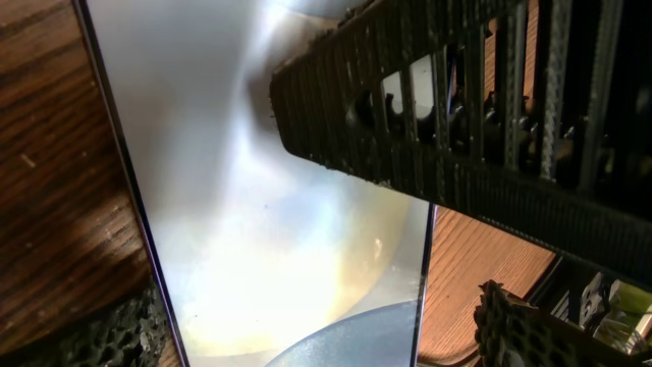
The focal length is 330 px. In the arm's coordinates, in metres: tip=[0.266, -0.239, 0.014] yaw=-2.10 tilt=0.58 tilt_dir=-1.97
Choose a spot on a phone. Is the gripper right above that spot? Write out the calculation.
Phone: at (288, 245)
Where the gripper would land: (281, 255)
Error right in the image ≈ 0.002 m
Error up in the image ≈ 0.004 m
Image right, in the arm's axes = (cos(yaw), sin(yaw)) = (cos(-2.10), sin(-2.10)) = (-0.505, -0.863)
Image up, in the arm's axes = (-sin(yaw), cos(yaw)) = (0.863, -0.505)
Move = error right * image right + error up * image up = 0.002 * (-0.505, -0.863) + 0.004 * (0.863, -0.505) = (0.002, -0.004) m
Target = tip + move = (0.266, -0.239) + (0.002, -0.004) = (0.268, -0.243) m
Distance to move = sqrt(0.002^2 + (-0.004)^2) = 0.004 m
Lined up (within 0.02 m)? 0.004 < 0.02, so yes
